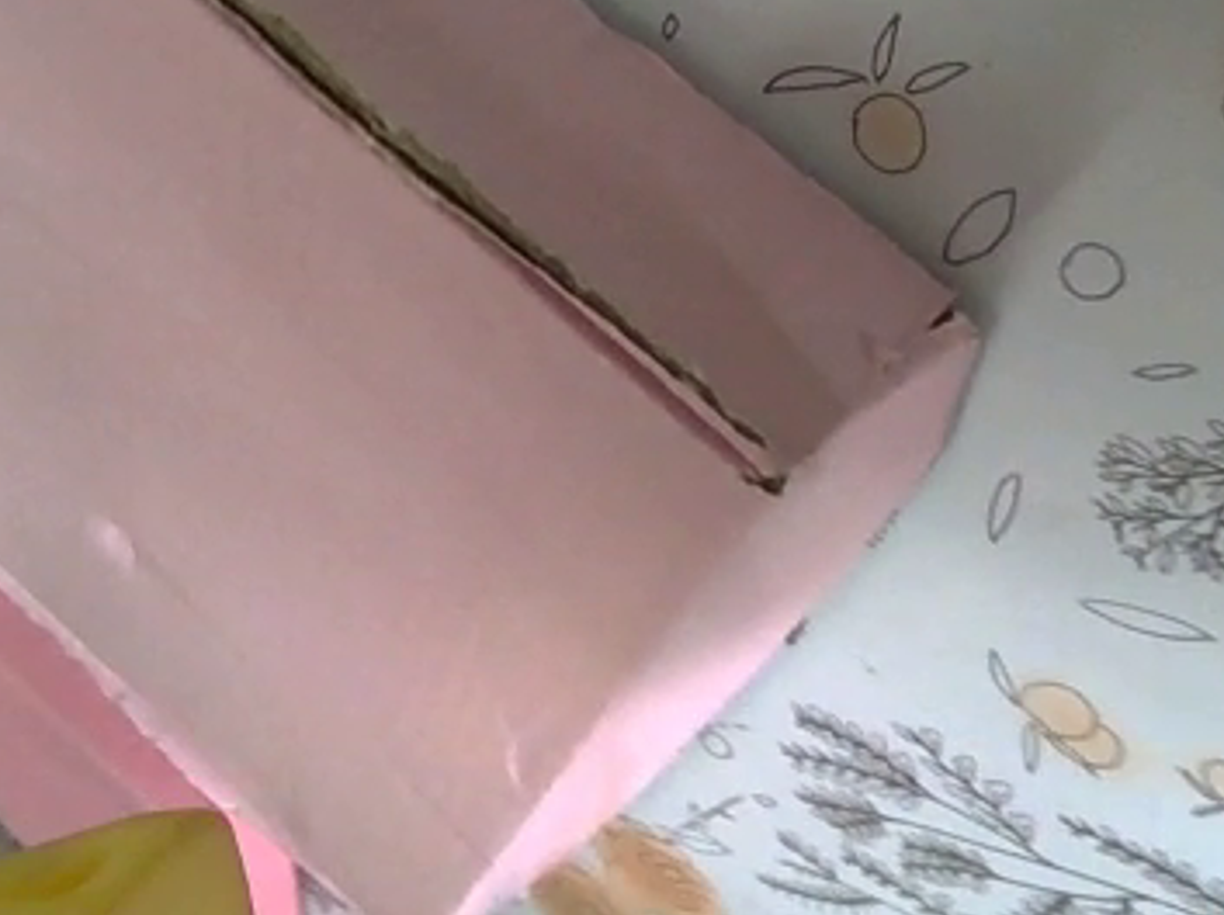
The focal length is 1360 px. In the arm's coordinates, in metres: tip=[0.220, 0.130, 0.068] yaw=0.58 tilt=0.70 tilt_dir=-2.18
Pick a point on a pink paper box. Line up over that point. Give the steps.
Pink paper box: at (417, 386)
Where the gripper would land: (1118, 411)
Gap right in the image ≈ -0.057 m
Gap up in the image ≈ 0.000 m
Image right, in the arm's axes = (cos(yaw), sin(yaw)) = (cos(0.58), sin(0.58)) = (0.836, 0.548)
Image up, in the arm's axes = (-sin(yaw), cos(yaw)) = (-0.548, 0.836)
Move = gap right * image right + gap up * image up = -0.057 * (0.836, 0.548) + 0.000 * (-0.548, 0.836) = (-0.048, -0.031) m
Goal = tip + move = (0.220, 0.130) + (-0.048, -0.031) = (0.172, 0.099) m
Length of the move = sqrt((-0.048)^2 + (-0.031)^2) = 0.057 m
Lined up before moving (within 0.02 m)? 0.057 >= 0.02, so no
